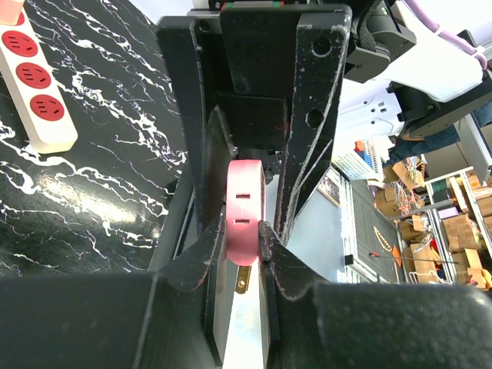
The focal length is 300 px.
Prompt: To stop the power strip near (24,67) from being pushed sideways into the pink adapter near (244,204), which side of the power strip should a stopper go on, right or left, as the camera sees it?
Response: right

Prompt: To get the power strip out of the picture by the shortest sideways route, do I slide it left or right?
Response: left

